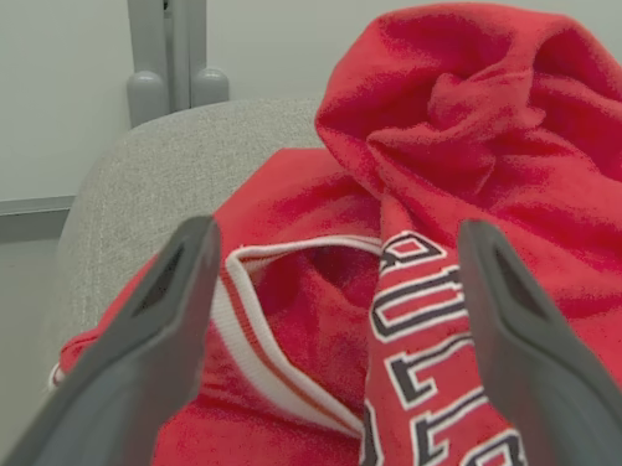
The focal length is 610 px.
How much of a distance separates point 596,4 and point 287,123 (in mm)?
545

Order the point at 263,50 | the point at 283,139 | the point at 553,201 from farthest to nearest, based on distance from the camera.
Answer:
the point at 263,50
the point at 283,139
the point at 553,201

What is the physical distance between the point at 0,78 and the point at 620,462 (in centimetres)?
66.0

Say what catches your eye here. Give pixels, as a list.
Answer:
- clothing (579, 259)

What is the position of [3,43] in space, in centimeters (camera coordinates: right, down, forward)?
(-29.9, -18.3, 57.7)

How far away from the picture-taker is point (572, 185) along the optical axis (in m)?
0.143

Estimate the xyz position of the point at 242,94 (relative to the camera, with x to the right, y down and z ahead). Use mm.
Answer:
(-76, -156, 678)

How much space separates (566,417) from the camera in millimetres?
71

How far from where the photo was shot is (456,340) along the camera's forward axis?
0.117m

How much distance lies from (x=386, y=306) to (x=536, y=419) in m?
0.048

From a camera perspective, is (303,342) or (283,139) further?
(283,139)

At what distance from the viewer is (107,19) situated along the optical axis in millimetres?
588

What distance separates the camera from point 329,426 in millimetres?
150

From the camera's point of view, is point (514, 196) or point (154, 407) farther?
point (514, 196)

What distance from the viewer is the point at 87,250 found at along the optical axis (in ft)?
1.018

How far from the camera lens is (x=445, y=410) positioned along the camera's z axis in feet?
0.377

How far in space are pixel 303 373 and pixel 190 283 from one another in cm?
6.3

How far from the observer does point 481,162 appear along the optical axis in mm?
139
